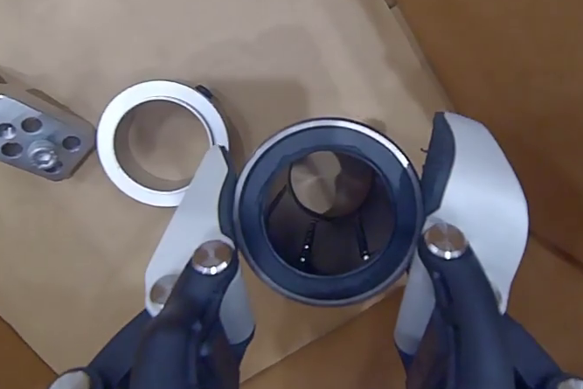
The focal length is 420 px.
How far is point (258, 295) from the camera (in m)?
0.194
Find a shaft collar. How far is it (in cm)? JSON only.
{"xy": [114, 146], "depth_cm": 15.9}
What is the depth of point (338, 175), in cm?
17.4
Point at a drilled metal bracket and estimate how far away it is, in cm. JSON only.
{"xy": [16, 121], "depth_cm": 14.2}
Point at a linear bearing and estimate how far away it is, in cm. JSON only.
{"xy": [328, 233], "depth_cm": 11.9}
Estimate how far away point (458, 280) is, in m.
0.075
